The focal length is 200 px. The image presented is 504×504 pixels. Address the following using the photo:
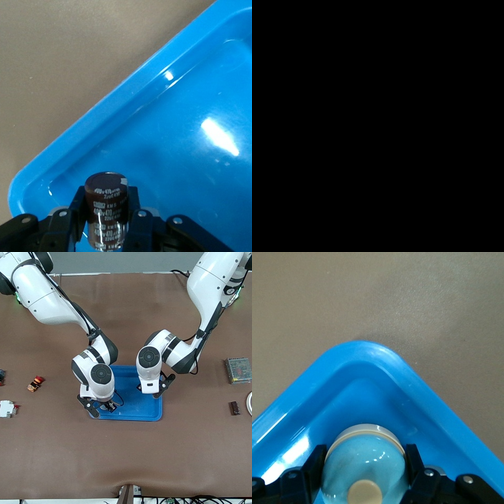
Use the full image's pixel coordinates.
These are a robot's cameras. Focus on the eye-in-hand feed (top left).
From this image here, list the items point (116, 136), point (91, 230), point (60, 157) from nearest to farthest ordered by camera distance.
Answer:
point (91, 230)
point (60, 157)
point (116, 136)

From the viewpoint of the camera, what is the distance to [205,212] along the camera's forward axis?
0.591ft

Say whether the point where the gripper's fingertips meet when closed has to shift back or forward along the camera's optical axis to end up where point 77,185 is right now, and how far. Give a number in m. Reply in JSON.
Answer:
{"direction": "forward", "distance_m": 0.026}

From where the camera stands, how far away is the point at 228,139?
168mm

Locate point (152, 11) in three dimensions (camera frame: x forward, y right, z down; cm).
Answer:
(16.3, 2.1, -9.1)

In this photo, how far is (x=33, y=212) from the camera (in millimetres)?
178

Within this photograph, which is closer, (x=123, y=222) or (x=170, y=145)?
(x=123, y=222)

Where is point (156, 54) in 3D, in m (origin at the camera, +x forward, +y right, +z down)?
(0.137, 0.020, -0.048)

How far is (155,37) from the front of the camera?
0.166m

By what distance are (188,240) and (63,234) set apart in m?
0.058

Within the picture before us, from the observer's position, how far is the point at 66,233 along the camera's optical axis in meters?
0.091

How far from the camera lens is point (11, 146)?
0.196 metres

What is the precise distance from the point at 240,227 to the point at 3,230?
18.4 centimetres

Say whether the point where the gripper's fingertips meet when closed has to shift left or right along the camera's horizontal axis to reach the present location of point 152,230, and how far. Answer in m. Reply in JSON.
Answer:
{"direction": "right", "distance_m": 0.028}

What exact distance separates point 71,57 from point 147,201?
144 millimetres

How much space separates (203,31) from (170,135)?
81 millimetres

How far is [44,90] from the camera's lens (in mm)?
184

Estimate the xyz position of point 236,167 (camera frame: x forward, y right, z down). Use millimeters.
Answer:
(171, 92, 35)

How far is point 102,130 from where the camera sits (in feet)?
0.520

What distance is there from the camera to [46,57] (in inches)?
7.04

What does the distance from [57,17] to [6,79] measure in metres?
0.073

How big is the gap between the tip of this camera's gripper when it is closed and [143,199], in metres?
0.038

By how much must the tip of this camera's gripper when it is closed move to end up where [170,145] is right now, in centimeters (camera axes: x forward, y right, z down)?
(1.0, 5.3, -4.7)

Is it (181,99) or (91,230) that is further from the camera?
(181,99)

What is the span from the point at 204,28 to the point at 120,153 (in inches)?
4.48

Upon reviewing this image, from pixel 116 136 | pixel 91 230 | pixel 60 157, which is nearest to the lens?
pixel 91 230
